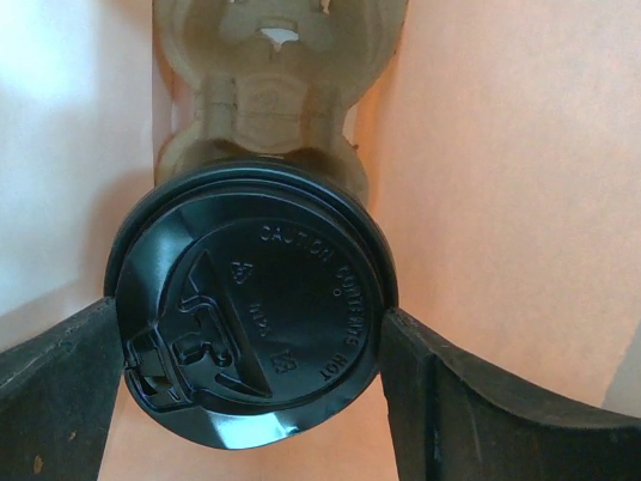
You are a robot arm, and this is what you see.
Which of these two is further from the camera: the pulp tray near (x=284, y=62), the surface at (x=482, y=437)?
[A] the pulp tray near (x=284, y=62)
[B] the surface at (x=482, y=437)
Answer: [A]
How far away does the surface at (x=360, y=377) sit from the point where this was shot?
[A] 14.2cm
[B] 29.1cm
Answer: [A]
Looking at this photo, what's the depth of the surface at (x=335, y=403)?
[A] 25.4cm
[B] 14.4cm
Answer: [B]
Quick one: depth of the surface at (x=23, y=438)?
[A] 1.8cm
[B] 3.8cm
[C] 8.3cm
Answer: [C]
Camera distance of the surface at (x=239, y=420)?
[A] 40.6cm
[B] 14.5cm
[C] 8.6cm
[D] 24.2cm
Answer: [B]
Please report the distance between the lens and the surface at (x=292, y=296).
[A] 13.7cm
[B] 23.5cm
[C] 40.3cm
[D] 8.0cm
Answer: [A]
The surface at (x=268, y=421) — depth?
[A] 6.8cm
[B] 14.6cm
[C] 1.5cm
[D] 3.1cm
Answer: [B]
